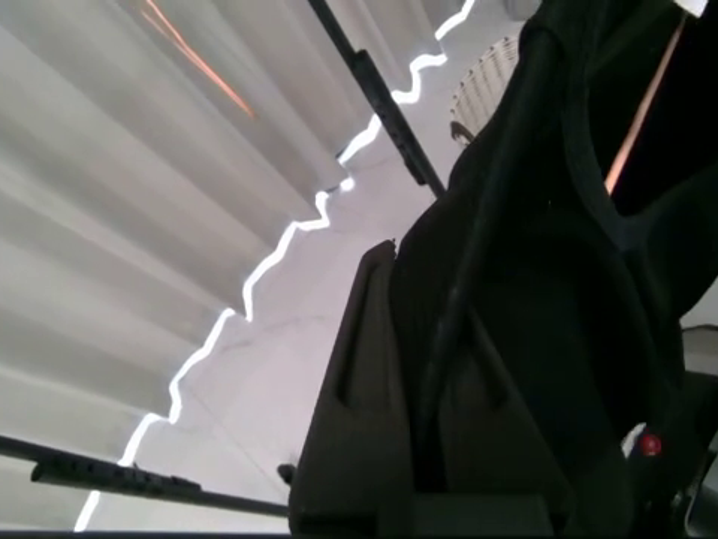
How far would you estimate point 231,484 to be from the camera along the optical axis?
52.77 inches

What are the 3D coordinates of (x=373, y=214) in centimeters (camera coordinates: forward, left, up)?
(158.3, -4.5, 17.6)

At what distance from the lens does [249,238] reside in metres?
1.60

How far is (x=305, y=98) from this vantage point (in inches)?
59.91

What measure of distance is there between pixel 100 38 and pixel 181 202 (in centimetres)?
45.6

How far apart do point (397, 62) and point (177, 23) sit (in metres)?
0.76

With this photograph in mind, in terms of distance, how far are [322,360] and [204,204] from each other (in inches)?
22.69

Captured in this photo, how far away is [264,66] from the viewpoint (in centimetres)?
138.0

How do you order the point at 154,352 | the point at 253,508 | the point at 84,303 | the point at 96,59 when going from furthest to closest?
the point at 154,352
the point at 84,303
the point at 96,59
the point at 253,508

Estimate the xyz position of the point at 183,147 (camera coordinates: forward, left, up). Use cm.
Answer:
(133.0, 48.2, 33.4)

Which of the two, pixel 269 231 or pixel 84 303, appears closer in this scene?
pixel 84 303

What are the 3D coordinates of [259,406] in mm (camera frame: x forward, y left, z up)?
(1425, 293, -403)

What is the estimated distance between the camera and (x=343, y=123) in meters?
1.66

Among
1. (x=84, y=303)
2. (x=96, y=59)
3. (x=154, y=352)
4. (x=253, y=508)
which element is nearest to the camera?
(x=253, y=508)

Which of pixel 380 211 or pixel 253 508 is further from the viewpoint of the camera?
pixel 380 211

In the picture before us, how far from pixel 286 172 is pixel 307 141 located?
0.405ft

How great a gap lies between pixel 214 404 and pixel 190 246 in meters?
0.49

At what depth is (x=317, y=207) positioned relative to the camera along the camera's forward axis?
1.67 meters

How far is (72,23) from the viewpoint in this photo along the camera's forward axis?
104.2 cm

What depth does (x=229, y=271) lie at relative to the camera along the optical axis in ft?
5.24

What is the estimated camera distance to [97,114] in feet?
3.78

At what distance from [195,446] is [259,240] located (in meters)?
0.68

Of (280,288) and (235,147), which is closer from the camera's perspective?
(235,147)
